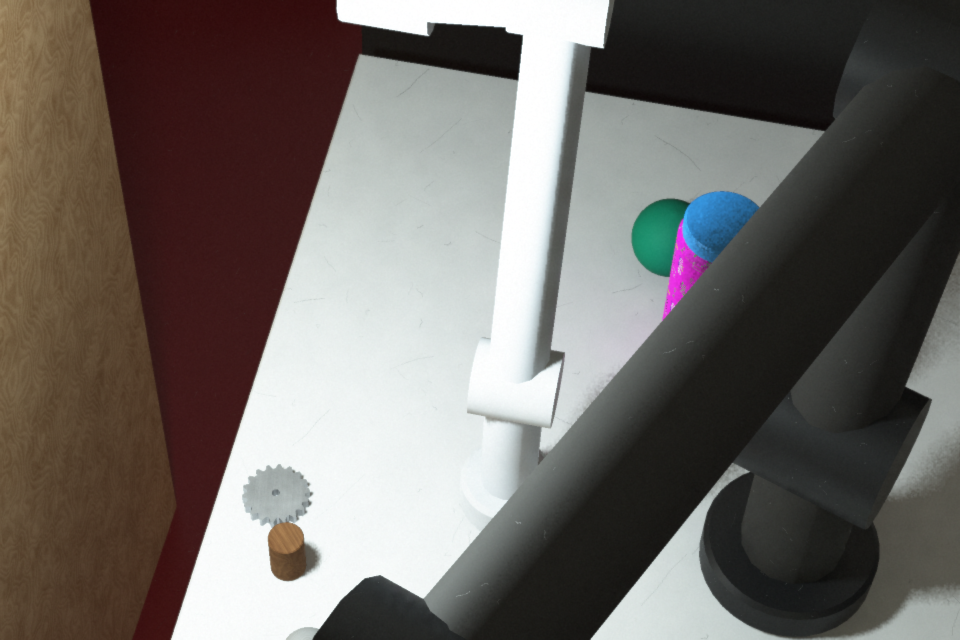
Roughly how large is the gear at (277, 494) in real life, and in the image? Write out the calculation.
Real size: about 5.1 cm
Opposite edges: (243, 502), (308, 488)
Apparent size = sqrt((308 - 243)^2 + (502 - 488)^2) = 66 px
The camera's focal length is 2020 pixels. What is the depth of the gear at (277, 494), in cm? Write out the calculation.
Depth = focal length * real size / apparent size = 2020 * 5.1 / 66 = 156.1 cm
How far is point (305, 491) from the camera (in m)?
1.574
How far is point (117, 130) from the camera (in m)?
3.020
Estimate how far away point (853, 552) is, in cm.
152.8
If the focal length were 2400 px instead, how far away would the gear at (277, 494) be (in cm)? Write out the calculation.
Depth = focal length * real size / apparent size = 2400 * 5.1 / 66 = 185.5 cm
